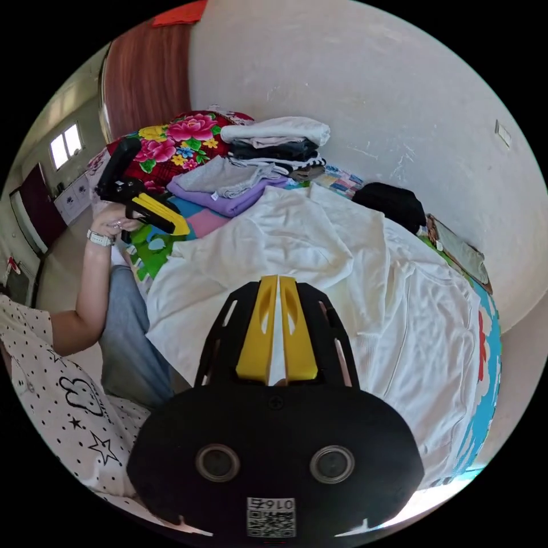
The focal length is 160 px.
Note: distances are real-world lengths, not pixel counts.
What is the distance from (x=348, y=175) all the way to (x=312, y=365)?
1006 millimetres

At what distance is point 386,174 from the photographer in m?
0.618

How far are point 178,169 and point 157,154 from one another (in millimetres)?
149

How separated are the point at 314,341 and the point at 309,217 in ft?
1.158

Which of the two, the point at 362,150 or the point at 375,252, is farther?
the point at 362,150

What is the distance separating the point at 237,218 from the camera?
14.35 inches

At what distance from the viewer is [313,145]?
551 millimetres

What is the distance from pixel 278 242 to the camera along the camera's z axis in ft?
1.103

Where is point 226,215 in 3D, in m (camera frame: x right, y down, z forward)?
(-0.139, -0.178, 0.423)

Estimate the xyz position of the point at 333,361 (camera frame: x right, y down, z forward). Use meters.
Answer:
(0.025, 0.036, 0.062)

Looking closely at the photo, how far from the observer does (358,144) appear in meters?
0.594

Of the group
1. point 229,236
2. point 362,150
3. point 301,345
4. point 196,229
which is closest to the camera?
point 301,345

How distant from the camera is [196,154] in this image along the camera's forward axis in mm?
572

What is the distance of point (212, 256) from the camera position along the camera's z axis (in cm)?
32.6

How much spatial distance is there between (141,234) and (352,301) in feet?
1.978

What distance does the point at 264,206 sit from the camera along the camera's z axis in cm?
41.7

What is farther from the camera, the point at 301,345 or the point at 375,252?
the point at 375,252

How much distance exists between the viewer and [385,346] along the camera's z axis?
0.227 m

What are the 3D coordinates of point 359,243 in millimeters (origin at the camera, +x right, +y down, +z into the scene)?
(218, -90, 377)

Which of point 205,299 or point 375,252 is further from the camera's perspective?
point 375,252

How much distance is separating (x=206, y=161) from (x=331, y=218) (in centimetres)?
64.7

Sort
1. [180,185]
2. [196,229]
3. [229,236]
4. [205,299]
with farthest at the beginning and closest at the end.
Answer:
[180,185]
[196,229]
[229,236]
[205,299]

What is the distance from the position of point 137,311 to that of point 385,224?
0.789 metres
